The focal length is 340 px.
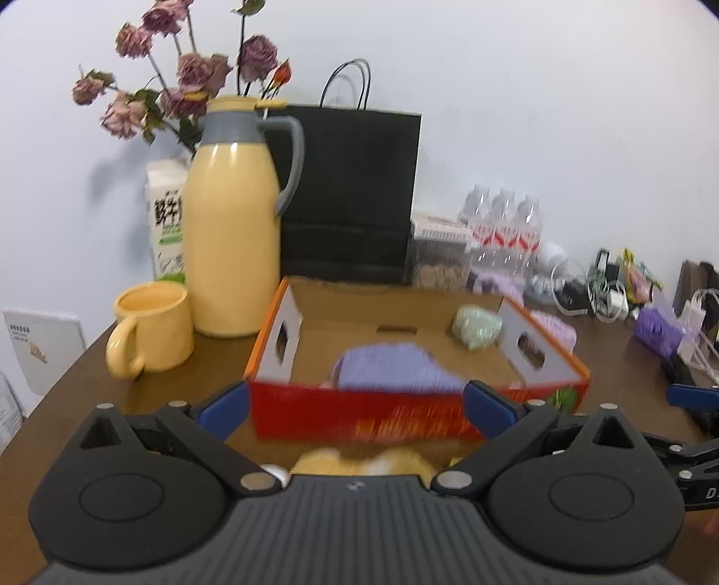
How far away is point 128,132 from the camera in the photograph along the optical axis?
13.85 inches

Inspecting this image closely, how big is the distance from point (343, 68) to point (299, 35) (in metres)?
0.116

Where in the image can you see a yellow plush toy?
(360,464)

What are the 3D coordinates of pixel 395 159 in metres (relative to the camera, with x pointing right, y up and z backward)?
(0.061, 0.225, -0.504)

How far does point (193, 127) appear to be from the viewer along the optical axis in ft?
1.474

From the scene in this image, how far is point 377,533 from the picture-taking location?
0.149ft

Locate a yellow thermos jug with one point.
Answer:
(234, 252)

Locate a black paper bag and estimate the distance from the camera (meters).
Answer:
[351,198], 0.532 meters

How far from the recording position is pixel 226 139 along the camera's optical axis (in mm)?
357

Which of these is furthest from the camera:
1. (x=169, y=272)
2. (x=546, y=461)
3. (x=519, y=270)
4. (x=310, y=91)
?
(x=519, y=270)

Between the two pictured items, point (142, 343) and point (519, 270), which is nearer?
point (142, 343)

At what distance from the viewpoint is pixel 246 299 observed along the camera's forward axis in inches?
16.56

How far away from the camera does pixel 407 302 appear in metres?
0.472

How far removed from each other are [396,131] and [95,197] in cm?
67.7

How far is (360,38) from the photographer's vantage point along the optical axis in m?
0.507

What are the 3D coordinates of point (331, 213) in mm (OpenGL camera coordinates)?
(-43, 143, -540)

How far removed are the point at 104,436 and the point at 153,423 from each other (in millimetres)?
17

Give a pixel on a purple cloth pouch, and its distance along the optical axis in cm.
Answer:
[396, 371], 31.0 cm

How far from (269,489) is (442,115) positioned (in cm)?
68.7

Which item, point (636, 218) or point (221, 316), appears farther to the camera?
point (636, 218)

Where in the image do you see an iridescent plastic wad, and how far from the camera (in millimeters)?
(479, 326), 433 millimeters

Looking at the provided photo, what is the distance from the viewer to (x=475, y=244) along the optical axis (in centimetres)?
54.9

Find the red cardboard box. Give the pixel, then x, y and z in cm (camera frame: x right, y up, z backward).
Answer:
[279, 342], at (-8.4, -4.6, -35.4)
